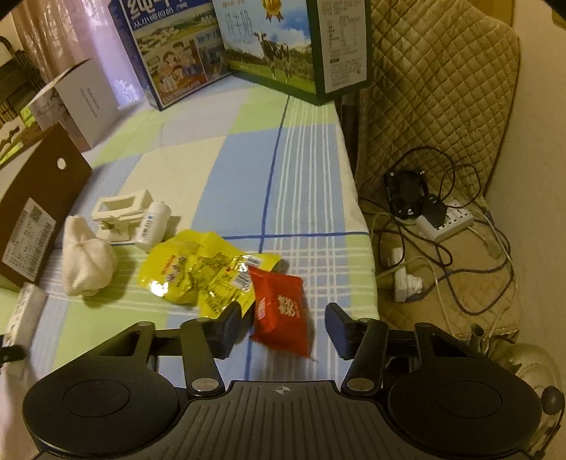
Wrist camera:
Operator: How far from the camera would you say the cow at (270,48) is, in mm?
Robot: 336 millimetres.
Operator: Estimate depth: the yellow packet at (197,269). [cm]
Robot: 20.3 centimetres.
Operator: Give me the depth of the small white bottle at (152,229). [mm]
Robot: 235 millimetres.
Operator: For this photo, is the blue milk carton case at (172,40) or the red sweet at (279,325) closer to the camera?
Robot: The red sweet.
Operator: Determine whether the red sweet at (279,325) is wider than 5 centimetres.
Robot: No.
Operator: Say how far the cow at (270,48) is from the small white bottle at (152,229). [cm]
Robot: 32.9 centimetres.
